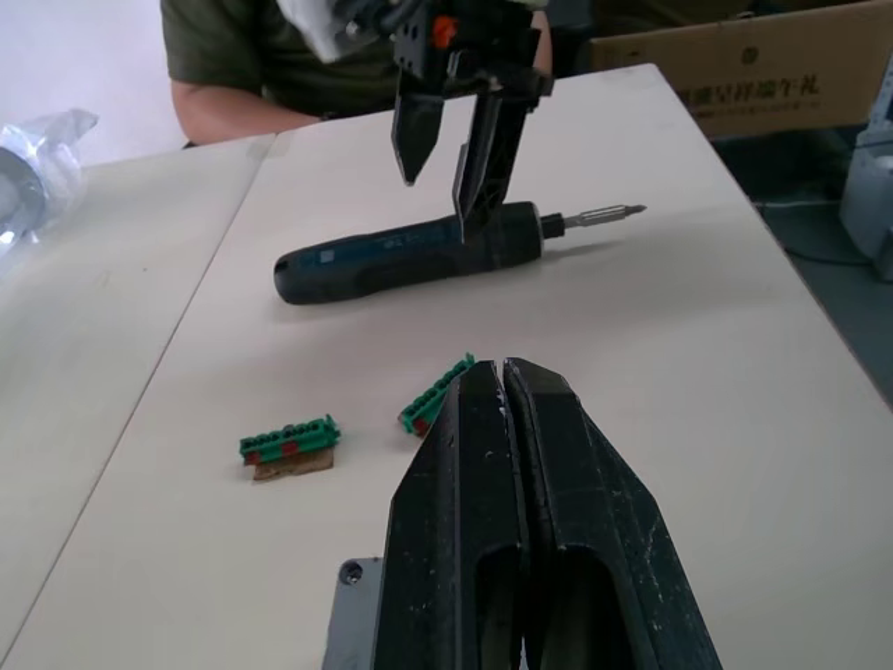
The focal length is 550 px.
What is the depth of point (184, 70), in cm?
71.4
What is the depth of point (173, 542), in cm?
25.8
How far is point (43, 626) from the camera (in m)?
0.240
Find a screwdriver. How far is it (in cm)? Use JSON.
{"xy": [357, 265], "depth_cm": 33.4}
